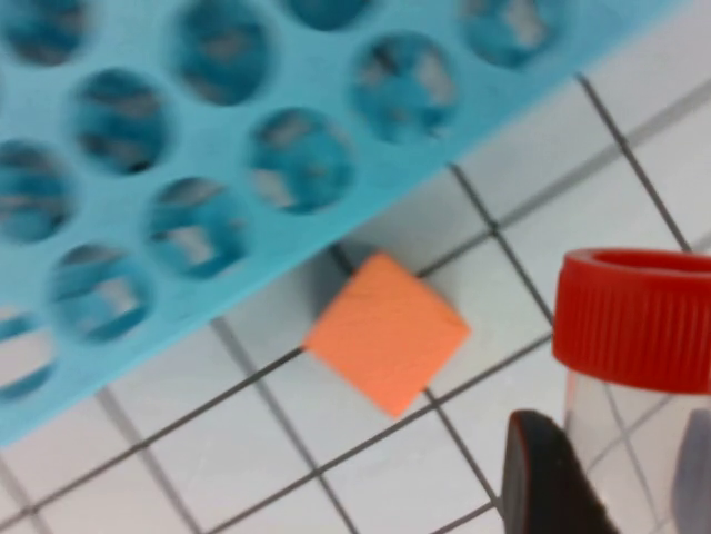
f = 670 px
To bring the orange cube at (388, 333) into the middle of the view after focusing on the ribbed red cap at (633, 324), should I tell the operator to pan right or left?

Left.

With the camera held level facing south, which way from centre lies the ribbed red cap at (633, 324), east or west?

West.

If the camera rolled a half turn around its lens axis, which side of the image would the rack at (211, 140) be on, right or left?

Right.

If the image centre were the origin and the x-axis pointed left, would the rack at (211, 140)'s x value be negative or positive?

Positive.

